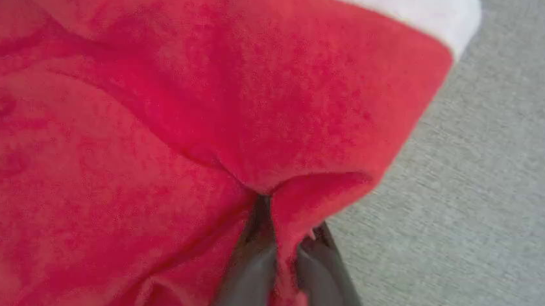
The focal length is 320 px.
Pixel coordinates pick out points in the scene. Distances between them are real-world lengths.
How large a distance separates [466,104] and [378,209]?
55mm

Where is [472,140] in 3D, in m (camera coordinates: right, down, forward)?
(0.080, -0.005, 0.127)

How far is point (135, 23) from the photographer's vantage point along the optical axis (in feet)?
0.372

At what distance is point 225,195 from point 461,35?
111 millimetres

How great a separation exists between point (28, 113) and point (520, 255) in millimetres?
201

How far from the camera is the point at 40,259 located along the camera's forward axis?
113 millimetres

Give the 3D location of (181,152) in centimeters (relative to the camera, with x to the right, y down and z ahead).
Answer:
(-3.3, 0.0, 11.6)

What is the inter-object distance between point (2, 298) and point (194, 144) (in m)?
0.090

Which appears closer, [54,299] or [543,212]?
[54,299]

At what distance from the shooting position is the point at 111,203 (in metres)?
0.114

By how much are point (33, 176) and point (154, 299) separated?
0.204ft

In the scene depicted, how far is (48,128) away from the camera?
11.3cm

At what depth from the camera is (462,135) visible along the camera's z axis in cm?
12.7

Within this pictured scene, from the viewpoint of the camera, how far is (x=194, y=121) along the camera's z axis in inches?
4.58

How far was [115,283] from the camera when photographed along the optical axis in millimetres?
110

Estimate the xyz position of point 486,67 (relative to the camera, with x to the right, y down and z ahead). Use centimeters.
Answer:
(8.6, -3.4, 12.8)

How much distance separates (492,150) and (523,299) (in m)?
0.067

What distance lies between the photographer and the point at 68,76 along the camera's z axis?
11.2 cm

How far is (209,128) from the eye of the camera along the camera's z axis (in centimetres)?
11.5
